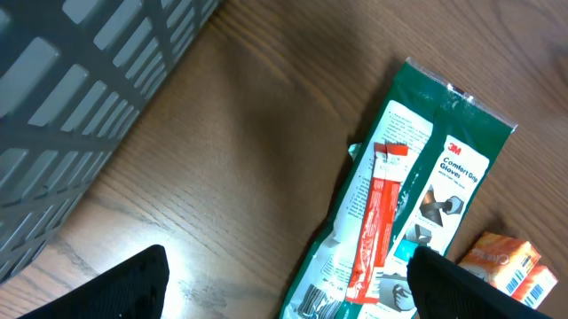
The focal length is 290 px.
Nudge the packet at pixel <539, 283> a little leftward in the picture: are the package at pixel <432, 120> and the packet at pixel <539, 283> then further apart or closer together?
Closer together
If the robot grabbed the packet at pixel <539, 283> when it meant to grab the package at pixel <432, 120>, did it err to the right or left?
Right
